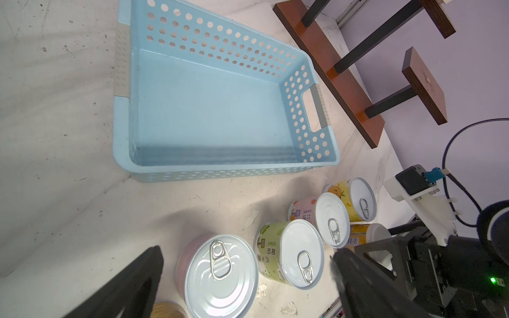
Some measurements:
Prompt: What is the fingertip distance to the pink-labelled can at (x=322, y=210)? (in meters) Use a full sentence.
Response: The pink-labelled can at (x=322, y=210) sits 0.205 m from the gripper's fingertips.

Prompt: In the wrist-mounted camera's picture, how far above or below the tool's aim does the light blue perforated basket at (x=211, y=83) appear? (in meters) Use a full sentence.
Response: Measured in the wrist cam image, the light blue perforated basket at (x=211, y=83)'s vertical distance from the end effector's aim line is 0.054 m up.

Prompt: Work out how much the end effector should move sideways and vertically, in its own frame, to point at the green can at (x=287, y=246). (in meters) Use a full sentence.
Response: The in-plane displacement from the gripper axis to the green can at (x=287, y=246) amounts to 0.045 m right and 0.102 m down.

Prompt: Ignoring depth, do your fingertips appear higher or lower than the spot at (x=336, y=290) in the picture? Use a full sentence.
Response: The fingertips are higher in the picture.

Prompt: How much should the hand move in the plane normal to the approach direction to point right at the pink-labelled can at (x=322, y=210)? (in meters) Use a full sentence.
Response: To line the gripper up with the pink-labelled can at (x=322, y=210) in its own frame, it should move 0.109 m right and 0.100 m down.

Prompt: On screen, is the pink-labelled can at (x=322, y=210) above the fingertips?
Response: Yes.

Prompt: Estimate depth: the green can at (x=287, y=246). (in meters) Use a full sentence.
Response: The range from the camera to the green can at (x=287, y=246) is 0.217 m.

